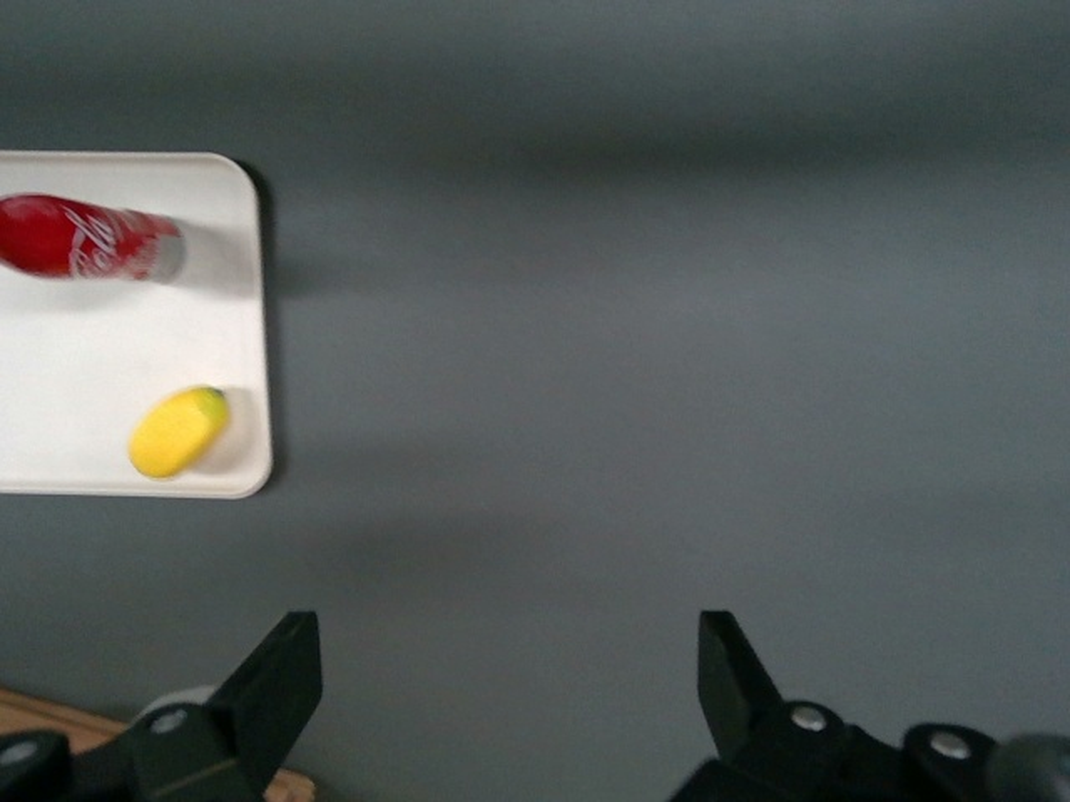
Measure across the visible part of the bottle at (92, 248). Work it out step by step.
Physical span ≈ 4.6 cm
Edges: (91, 277), (94, 206)
Span in pixels = sqrt((94 - 91)^2 + (277 - 206)^2) = 71 px
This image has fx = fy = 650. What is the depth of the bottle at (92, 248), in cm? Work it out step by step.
Distance from the camera = focal length * physical span / span in pixels = 650 * 4.6 / 71 = 42.1 cm
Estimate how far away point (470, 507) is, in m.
0.525
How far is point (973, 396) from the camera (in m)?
0.505
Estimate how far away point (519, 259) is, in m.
0.493
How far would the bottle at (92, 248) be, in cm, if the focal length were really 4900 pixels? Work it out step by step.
Distance from the camera = focal length * physical span / span in pixels = 4900 * 4.6 / 71 = 317.5 cm
